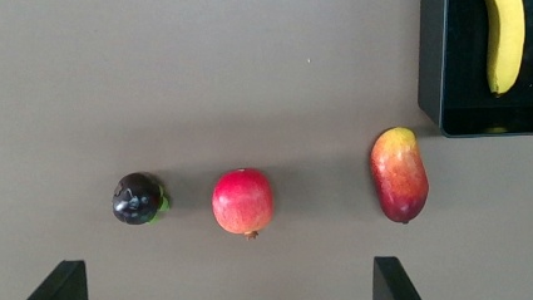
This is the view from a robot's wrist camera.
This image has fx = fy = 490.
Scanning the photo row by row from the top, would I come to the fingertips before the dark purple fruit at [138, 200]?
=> no
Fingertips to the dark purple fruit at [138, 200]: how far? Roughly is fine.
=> ~450 millimeters
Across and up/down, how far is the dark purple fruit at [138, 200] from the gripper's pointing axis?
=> left 141 millimeters, down 112 millimeters
